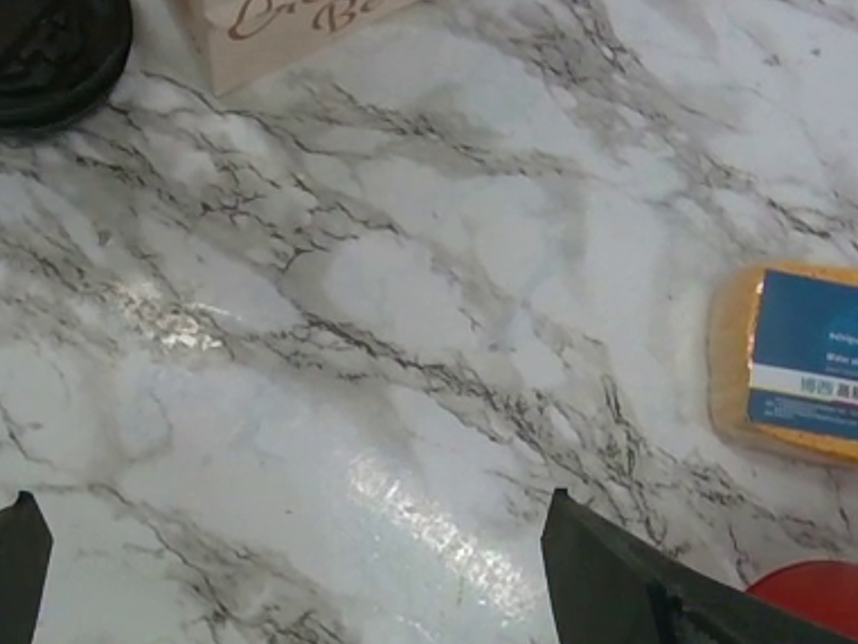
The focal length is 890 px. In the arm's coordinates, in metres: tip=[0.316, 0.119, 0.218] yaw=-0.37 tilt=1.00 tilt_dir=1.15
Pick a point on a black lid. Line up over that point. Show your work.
Black lid: pixel (10, 12)
Spot straight below the gripper: (279, 524)
Offset right in the image: about -0.106 m
Offset up in the image: about 0.204 m
Image right, in the arm's axes = (cos(yaw), sin(yaw)) = (cos(-0.37), sin(-0.37)) = (0.932, -0.362)
Image up, in the arm's axes = (-sin(yaw), cos(yaw)) = (0.362, 0.932)
Move = offset right * image right + offset up * image up = -0.106 * (0.932, -0.362) + 0.204 * (0.362, 0.932) = (-0.025, 0.228) m
New position = tip + move = (0.316, 0.119) + (-0.025, 0.228) = (0.291, 0.347) m
Distance to move = sqrt((-0.025)^2 + 0.228^2) = 0.229 m
Already lined up (within 0.02 m)? 0.229 >= 0.02, so no
